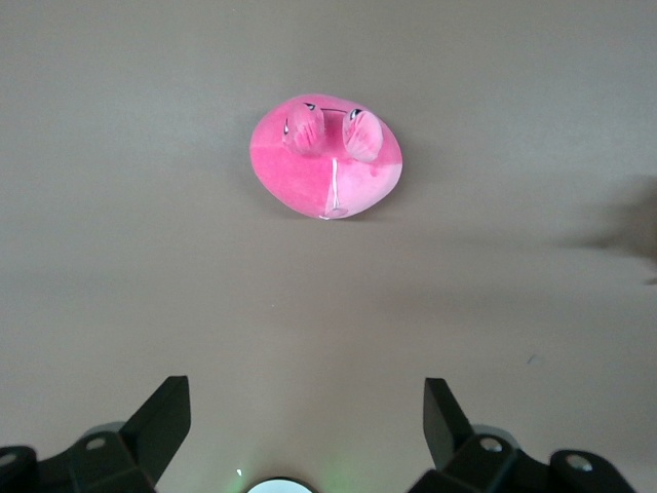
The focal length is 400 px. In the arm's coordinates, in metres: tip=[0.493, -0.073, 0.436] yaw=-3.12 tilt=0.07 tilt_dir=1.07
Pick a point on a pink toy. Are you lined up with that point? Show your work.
Pink toy: pixel (324, 156)
Going straight down, the gripper lands at: (335, 249)
Gap right in the image ≈ -0.005 m
Gap up in the image ≈ 0.122 m
Image right, in the arm's axes = (cos(yaw), sin(yaw)) = (cos(-3.12), sin(-3.12)) = (-1.000, -0.022)
Image up, in the arm's axes = (-sin(yaw), cos(yaw)) = (0.022, -1.000)
Move = gap right × image right + gap up × image up = -0.005 × (-1.000, -0.022) + 0.122 × (0.022, -1.000) = (0.008, -0.122) m
New position = tip + move = (0.493, -0.073) + (0.008, -0.122) = (0.501, -0.195) m
Distance to move = √(0.008² + (-0.122)²) = 0.122 m
Lined up (within 0.02 m)? 0.122 ≥ 0.02, so no
